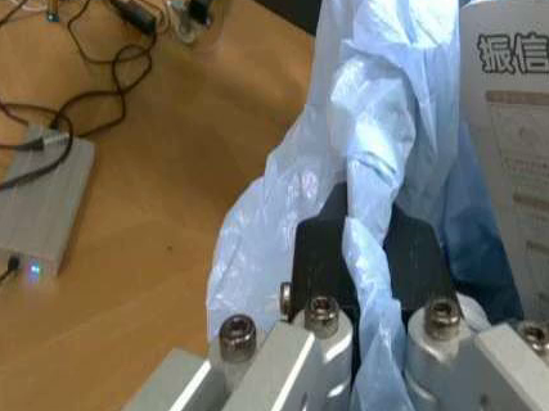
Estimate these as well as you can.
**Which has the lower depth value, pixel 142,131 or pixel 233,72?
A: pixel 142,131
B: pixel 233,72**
A

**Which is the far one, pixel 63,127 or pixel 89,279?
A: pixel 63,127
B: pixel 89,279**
A

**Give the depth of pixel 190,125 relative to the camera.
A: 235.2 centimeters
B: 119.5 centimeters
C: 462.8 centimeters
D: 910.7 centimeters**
B

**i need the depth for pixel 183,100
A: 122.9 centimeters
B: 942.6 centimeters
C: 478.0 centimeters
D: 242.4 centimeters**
A

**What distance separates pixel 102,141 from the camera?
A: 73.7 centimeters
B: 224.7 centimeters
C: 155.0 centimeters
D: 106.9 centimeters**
D

